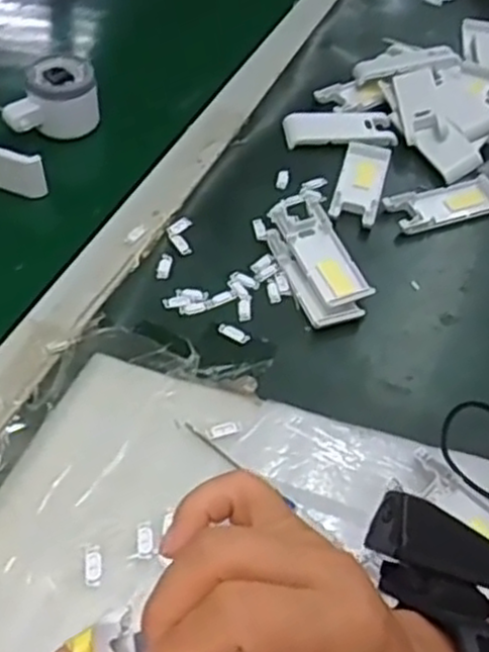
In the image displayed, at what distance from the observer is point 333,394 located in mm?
526

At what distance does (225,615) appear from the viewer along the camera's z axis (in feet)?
0.737

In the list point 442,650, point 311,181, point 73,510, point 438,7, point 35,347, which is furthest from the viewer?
point 438,7

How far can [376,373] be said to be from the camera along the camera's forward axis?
54.1cm

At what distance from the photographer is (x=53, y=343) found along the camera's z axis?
1.745 feet

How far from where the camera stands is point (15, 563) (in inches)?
16.69

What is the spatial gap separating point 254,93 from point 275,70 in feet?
0.129

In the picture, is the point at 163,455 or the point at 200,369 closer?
the point at 163,455

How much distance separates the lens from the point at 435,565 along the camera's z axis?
1.029ft

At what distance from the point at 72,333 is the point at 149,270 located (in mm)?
84

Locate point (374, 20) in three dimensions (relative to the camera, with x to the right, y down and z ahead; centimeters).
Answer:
(14.3, -33.5, 84.1)

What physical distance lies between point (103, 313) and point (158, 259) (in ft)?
0.239

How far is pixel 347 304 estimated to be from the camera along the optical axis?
57.1 centimetres

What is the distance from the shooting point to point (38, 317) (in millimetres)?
551

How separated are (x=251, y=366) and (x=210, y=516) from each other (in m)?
0.267

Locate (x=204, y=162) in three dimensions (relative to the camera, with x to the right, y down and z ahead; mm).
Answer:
(-35, -143, 675)

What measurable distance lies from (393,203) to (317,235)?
0.086 meters

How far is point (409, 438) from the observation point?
19.57 inches

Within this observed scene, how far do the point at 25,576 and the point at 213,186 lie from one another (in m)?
0.359

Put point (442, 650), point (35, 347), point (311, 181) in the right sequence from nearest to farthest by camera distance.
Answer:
point (442, 650) < point (35, 347) < point (311, 181)

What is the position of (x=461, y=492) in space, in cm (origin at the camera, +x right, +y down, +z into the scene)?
(13.6, 10.4, 47.0)

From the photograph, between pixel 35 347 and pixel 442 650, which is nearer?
pixel 442 650

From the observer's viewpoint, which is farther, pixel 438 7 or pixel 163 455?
pixel 438 7
